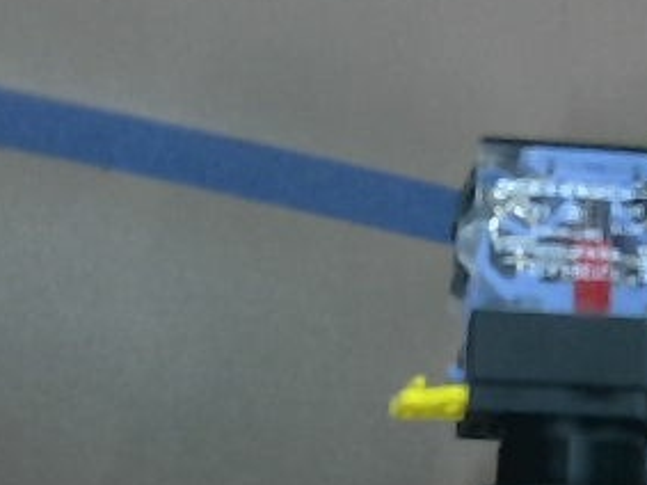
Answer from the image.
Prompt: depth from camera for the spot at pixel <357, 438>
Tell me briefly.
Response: Relative to the camera, the spot at pixel <357, 438> sits at a depth of 17.2 centimeters.

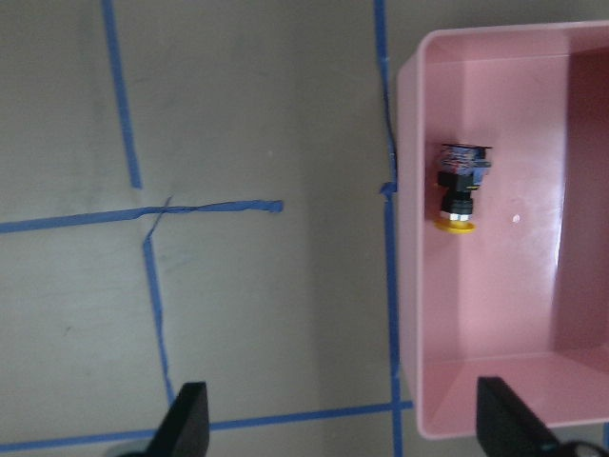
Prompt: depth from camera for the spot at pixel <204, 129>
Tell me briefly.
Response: Relative to the camera, the spot at pixel <204, 129> sits at a depth of 40.7 centimeters.

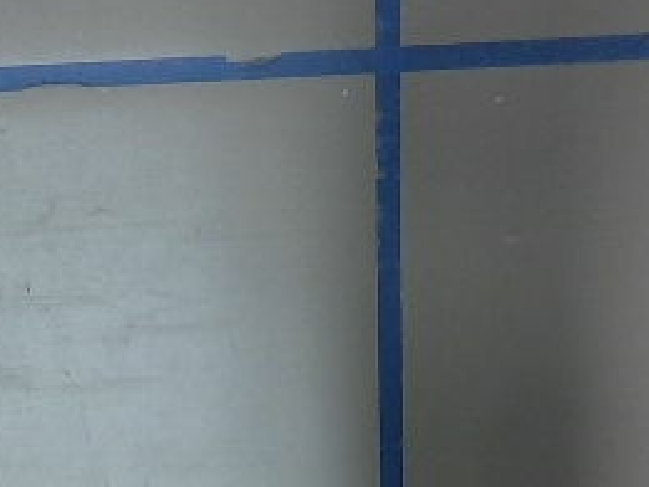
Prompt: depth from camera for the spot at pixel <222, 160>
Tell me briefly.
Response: Relative to the camera, the spot at pixel <222, 160> sits at a depth of 47.6 centimeters.

